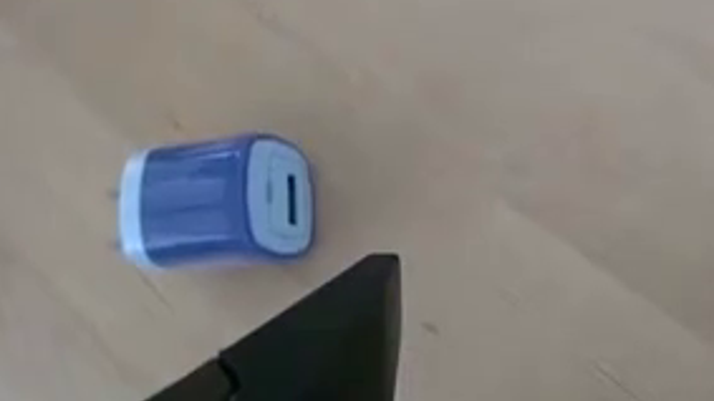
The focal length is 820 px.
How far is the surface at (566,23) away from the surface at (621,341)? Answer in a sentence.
I'd say 0.072 m.

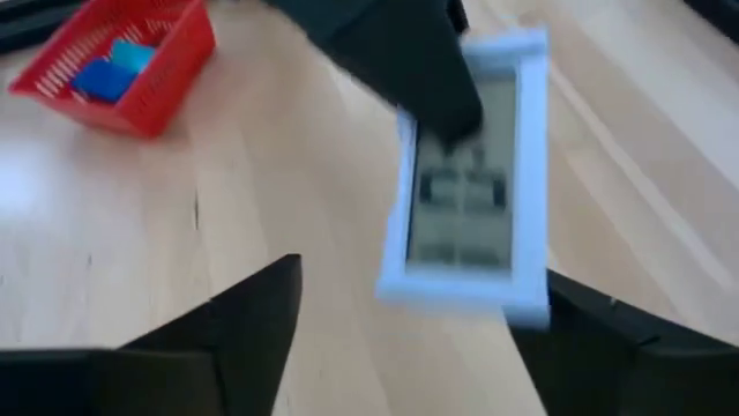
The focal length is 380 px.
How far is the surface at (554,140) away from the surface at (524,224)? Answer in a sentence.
I'd say 0.249 m.

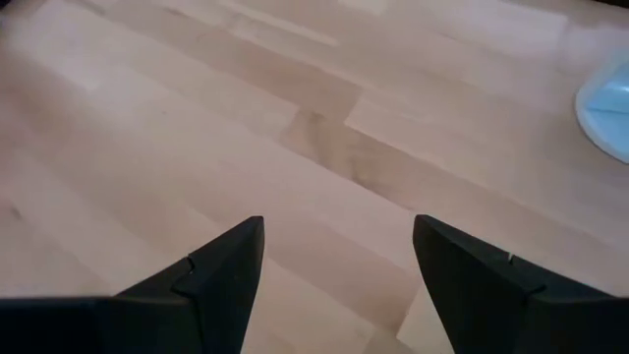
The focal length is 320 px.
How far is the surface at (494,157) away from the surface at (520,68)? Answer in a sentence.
I'd say 0.102 m.

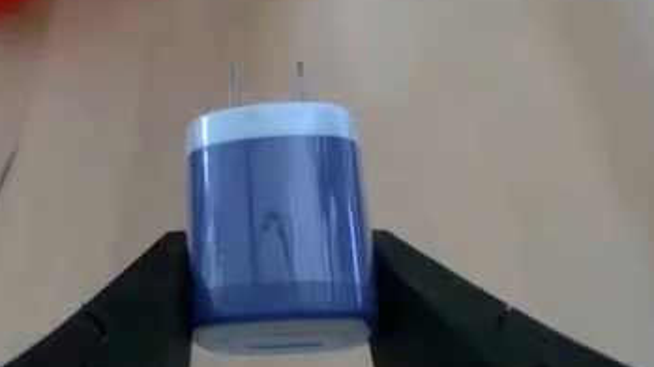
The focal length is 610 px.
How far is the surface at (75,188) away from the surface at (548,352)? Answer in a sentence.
I'd say 0.202 m.

